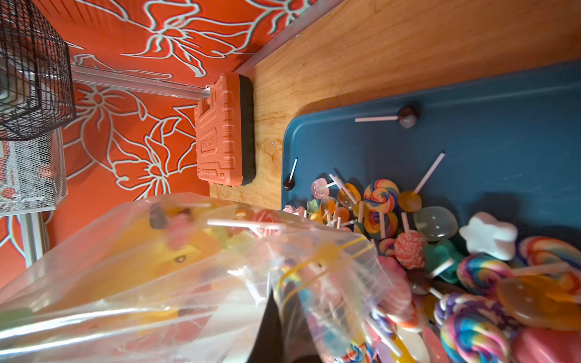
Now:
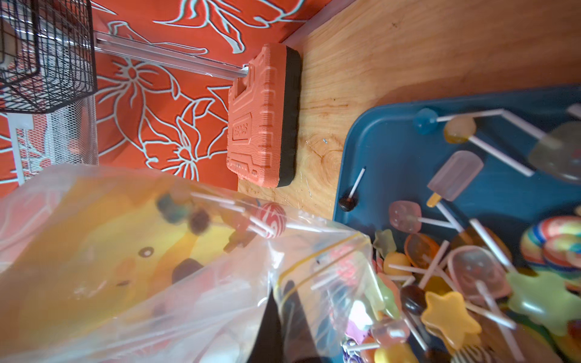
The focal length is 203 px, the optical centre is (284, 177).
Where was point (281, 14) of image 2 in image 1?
[234, 49]
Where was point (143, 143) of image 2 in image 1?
[112, 164]
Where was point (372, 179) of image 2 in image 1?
[303, 166]
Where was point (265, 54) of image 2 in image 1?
[222, 81]
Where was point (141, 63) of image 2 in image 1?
[106, 89]
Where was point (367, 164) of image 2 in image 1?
[298, 155]
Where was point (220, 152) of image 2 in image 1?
[190, 165]
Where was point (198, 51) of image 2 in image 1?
[163, 76]
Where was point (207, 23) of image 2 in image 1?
[171, 54]
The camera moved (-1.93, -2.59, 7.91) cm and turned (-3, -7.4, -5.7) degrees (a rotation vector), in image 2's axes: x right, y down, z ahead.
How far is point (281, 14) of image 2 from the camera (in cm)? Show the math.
In image 1: (234, 49)
Lens distortion: small, but non-square pixels can throw off triangulation
Depth ≈ 31.7 cm
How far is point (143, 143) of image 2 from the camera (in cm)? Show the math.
In image 1: (112, 164)
Lens distortion: small
With the camera's turn undone = (112, 164) rotated by (3, 7.4, 5.7) degrees = (154, 141)
Shift in x = 154 - 143 = 11 px
Pixels from centre = 154 - 284 = -130 px
Depth = (focal length * move right - pixels from centre * move ahead) / shift = (203 * (-1.93) - (-130) * 7.91) / 11 = (-391.79 - (-1028.3)) / 11 = 636.51 / 11 = 57.9 cm
